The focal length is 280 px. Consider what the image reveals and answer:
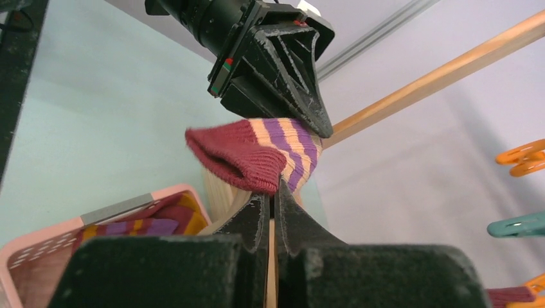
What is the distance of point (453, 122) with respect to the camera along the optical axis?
25.95 inches

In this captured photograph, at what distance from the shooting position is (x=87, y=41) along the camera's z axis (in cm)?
46.6

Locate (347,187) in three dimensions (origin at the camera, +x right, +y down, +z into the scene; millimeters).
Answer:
(208, 95, 795)

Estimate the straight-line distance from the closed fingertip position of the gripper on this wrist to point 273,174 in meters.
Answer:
0.028

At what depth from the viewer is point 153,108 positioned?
50.9cm

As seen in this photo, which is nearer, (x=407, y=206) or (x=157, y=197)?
(x=157, y=197)

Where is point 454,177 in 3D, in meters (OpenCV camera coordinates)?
(0.412, 0.054, 0.632)

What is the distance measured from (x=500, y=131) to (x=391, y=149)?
23.1cm

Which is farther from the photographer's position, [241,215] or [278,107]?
[278,107]

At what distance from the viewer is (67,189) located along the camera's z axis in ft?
1.127

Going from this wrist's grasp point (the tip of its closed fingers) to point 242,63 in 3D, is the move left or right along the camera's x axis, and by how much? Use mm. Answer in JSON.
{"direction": "left", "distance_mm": 21}

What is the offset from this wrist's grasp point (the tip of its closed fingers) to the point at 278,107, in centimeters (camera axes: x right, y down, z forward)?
(0.4, -5.1, 5.3)

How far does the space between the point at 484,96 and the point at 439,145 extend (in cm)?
14.5

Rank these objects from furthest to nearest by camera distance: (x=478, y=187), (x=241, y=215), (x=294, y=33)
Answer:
(x=478, y=187), (x=294, y=33), (x=241, y=215)

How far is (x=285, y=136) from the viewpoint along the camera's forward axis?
0.571 feet

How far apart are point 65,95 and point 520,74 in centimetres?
87.1

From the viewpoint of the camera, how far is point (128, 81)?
0.493m

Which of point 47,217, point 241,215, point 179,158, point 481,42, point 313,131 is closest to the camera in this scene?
point 241,215

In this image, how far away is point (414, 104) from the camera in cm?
72.7

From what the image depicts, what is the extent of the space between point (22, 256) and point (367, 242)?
68.5 centimetres

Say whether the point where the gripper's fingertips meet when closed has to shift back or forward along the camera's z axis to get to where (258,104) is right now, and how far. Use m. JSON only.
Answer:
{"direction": "forward", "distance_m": 0.050}

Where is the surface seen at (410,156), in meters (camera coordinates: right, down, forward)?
(0.346, 0.006, 0.703)

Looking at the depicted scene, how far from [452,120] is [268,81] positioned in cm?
64.1

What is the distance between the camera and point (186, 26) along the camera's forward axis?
0.230m

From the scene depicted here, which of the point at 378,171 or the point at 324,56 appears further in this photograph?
the point at 324,56

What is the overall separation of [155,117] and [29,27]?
0.210m

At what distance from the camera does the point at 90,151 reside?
15.26 inches
